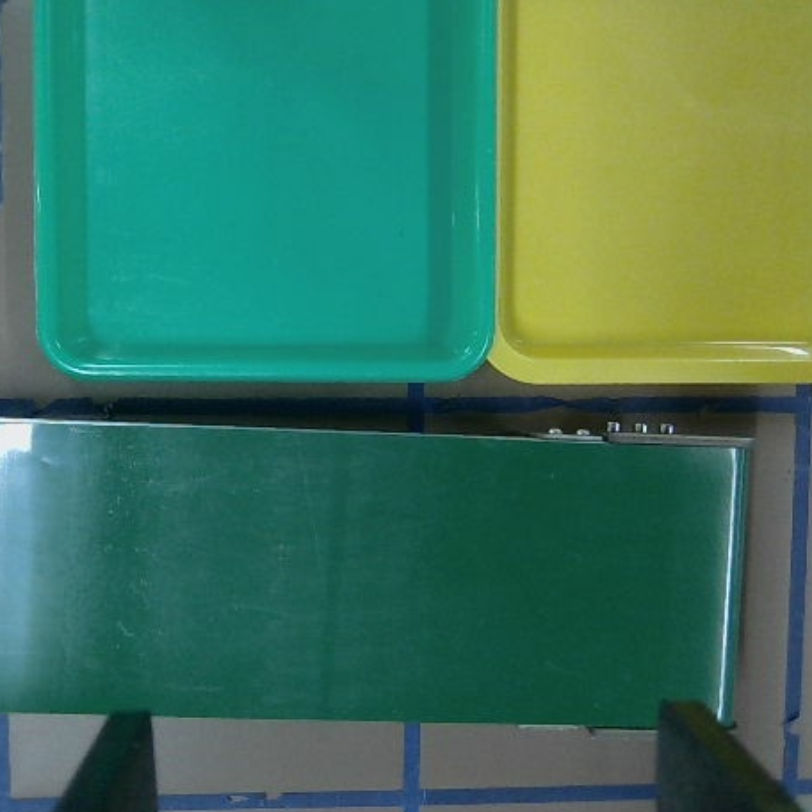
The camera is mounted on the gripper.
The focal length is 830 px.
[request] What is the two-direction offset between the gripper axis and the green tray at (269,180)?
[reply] Left by 5.2cm, then up by 16.2cm
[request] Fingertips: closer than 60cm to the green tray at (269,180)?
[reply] Yes
